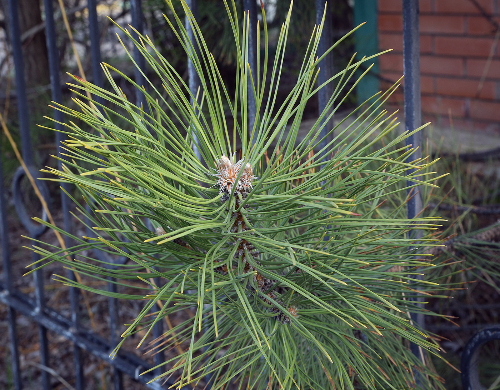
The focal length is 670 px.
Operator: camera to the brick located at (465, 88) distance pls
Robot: Close to 267 cm.
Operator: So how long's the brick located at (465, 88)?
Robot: Around 24 cm long.
